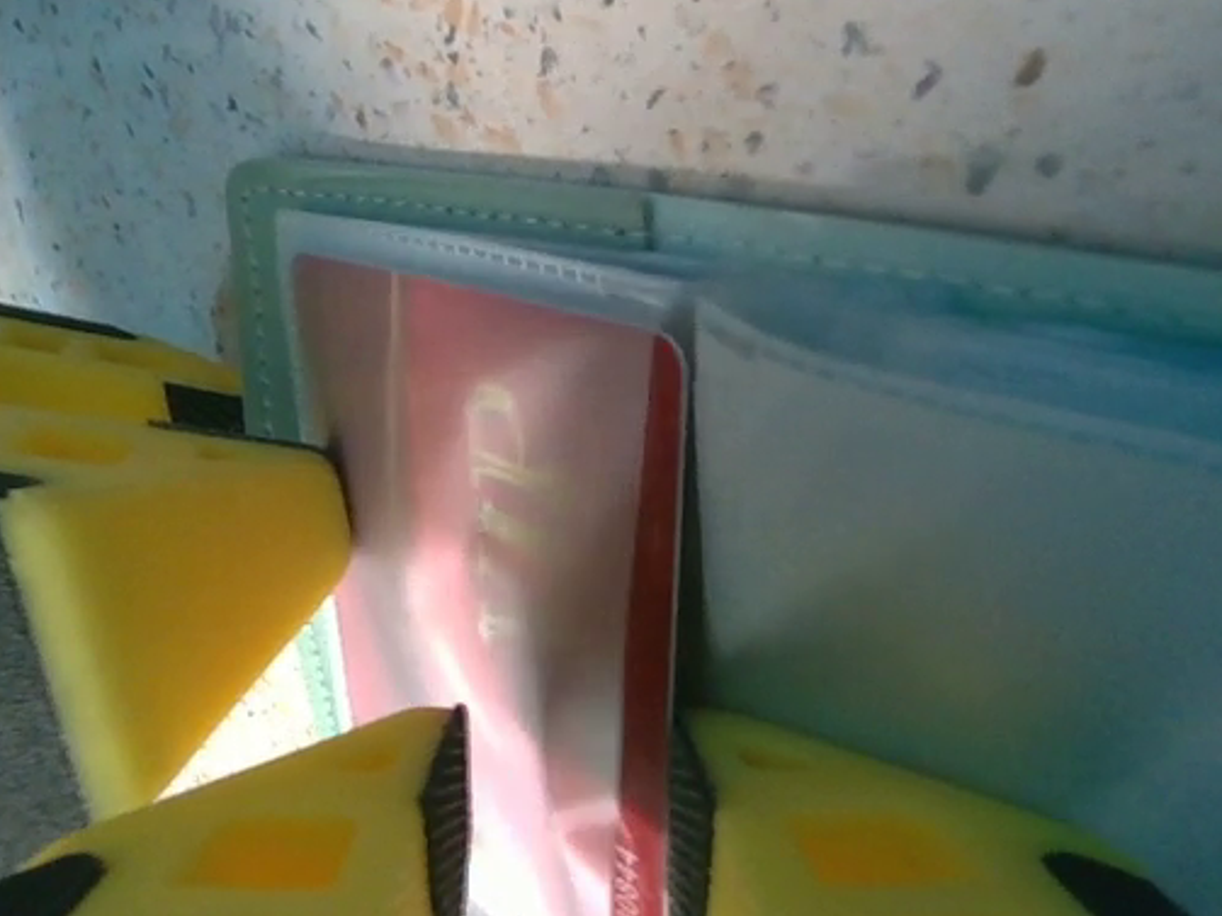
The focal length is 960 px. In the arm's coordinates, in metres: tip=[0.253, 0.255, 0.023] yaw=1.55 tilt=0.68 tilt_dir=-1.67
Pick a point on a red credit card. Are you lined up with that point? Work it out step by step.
Red credit card: pixel (523, 516)
Going straight down, the gripper lands at: (576, 743)
Offset right in the picture ~ -0.008 m
Offset up in the picture ~ 0.023 m
Picture right, in the arm's axes = (cos(yaw), sin(yaw)) = (cos(1.55), sin(1.55)) = (0.021, 1.000)
Picture up, in the arm's axes = (-sin(yaw), cos(yaw)) = (-1.000, 0.021)
Move = offset right * picture right + offset up * picture up = -0.008 * (0.021, 1.000) + 0.023 * (-1.000, 0.021) = (-0.023, -0.008) m
Target = tip + move = (0.253, 0.255) + (-0.023, -0.008) = (0.230, 0.247) m
Length of the move = sqrt((-0.023)**2 + (-0.008)**2) = 0.024 m
Lined up (within 0.02 m)? 0.024 >= 0.02, so no
